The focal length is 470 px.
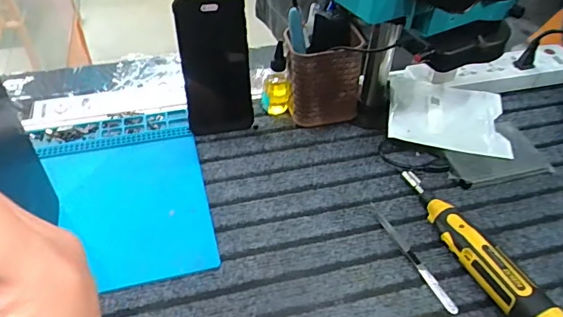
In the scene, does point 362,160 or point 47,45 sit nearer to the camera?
point 362,160

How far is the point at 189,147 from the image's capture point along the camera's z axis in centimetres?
56.7

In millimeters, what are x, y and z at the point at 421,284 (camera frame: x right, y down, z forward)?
(132, 119, 441)

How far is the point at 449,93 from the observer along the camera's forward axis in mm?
630

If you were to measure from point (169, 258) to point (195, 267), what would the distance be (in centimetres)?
2.8

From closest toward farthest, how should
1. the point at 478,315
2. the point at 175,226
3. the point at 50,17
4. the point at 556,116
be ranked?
the point at 478,315 < the point at 175,226 < the point at 556,116 < the point at 50,17

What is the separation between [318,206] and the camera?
508mm

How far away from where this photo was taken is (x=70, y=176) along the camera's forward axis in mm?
524

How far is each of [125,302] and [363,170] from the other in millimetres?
295

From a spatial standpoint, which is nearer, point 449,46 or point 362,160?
point 449,46

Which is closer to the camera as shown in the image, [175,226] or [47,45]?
[175,226]

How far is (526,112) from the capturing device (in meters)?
0.658

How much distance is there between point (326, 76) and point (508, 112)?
0.924 ft

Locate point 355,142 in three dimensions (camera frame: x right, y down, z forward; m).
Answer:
(0.094, -0.020, 0.590)

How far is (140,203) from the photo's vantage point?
0.505m

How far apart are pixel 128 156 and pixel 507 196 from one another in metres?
0.445

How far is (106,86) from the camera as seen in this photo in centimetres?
72.4

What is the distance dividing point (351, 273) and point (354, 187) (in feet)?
0.378

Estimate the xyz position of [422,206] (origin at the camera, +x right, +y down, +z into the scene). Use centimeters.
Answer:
(15.3, 5.2, 50.9)

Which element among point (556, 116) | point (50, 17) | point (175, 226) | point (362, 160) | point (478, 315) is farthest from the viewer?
point (50, 17)

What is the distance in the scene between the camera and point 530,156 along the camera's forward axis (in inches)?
22.26

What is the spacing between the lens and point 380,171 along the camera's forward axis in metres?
0.551

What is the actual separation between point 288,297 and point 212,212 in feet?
0.415
